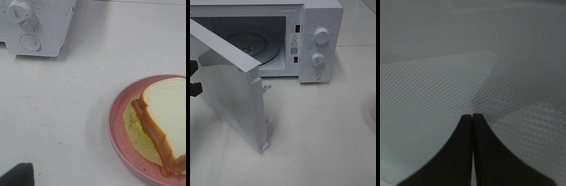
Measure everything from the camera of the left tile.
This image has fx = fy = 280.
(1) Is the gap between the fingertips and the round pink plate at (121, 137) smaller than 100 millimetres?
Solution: No
